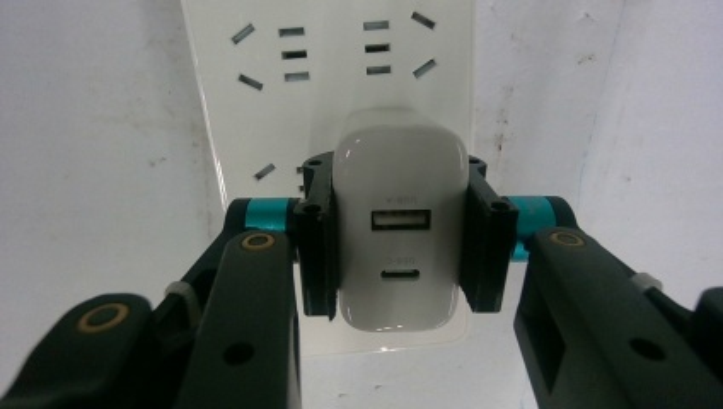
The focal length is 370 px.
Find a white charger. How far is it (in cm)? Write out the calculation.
Position in the image: (399, 174)
Endpoints: (340, 220), (462, 220)
Apparent span = 462 - 340 = 122 px
Actual span ~ 2.6 cm
Distance from the camera = focal length * actual span / apparent span = 370 * 2.6 / 122 = 7.9 cm
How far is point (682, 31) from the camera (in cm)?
14.4
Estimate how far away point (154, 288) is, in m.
0.167
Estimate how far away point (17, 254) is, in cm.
15.8
